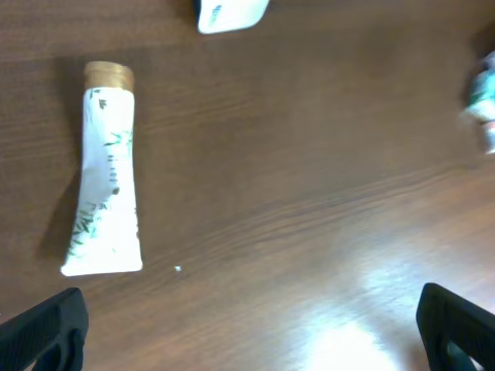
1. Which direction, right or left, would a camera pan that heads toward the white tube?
left
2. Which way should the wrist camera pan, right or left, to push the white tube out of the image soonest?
right
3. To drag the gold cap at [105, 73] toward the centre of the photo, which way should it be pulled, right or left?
right
